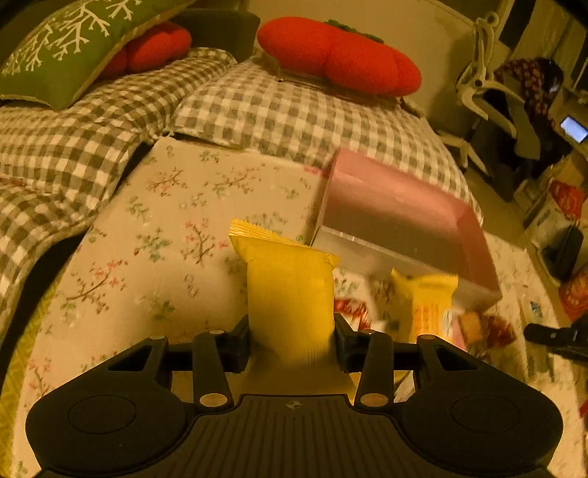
> What is the depth separation between the spot at pixel x=280, y=347 and the spot at pixel x=361, y=319, the farther of the two in cm? Number only.
11.2
> Let me know the depth of the spot at pixel x=228, y=196. In cm, please. Number only.
31.6
> What distance is there between the spot at pixel x=280, y=347 and the spot at pixel x=228, y=196 in cm? Number only.
23.9
